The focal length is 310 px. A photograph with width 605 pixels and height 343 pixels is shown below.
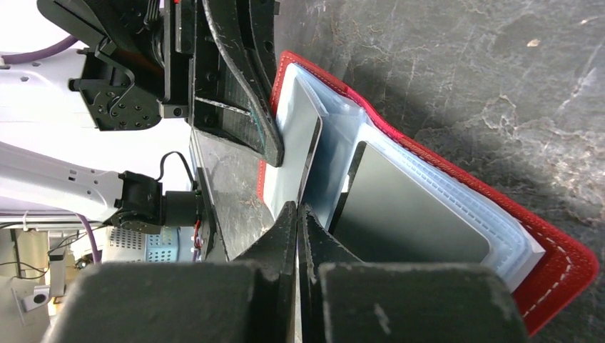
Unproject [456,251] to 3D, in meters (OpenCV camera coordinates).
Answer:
(0.044, 0.023, 0.087)

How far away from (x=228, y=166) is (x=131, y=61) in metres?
0.19

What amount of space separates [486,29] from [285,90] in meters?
0.10

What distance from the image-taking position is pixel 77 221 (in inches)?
30.76

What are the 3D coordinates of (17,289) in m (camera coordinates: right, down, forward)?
(-0.699, 0.288, 0.755)

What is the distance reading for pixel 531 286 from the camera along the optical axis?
77 mm

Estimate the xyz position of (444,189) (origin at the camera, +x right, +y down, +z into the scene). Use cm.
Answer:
(4.3, 0.5, 9.2)

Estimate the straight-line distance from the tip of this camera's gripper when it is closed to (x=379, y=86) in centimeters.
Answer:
7.3

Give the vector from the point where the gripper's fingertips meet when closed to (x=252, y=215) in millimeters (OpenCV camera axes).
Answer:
(-49, 28, 172)

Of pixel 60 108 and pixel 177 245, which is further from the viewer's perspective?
pixel 177 245

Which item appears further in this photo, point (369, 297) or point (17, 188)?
point (17, 188)

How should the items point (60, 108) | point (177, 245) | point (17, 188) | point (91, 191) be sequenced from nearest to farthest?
point (60, 108)
point (17, 188)
point (91, 191)
point (177, 245)

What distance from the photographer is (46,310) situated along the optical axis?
2.601 feet

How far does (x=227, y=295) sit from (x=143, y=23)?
27.2 cm

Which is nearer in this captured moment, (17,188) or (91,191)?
(17,188)

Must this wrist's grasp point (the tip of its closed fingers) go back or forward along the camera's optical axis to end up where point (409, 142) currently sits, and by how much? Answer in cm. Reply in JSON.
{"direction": "back", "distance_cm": 4.0}

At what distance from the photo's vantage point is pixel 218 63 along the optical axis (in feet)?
0.68

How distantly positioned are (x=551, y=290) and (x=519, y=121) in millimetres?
50

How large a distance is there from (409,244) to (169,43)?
19.0 cm

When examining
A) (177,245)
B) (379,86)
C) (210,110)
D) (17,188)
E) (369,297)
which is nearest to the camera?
(369,297)

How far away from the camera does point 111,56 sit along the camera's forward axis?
0.26 meters

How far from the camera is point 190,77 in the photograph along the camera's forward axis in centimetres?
20.6

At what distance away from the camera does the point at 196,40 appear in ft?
0.63

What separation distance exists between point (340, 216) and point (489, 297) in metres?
0.10

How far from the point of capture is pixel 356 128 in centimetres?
12.7

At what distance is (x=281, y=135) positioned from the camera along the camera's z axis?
0.18 meters

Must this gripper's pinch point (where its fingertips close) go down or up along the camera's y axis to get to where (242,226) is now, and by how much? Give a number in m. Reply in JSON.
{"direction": "down", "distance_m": 0.044}
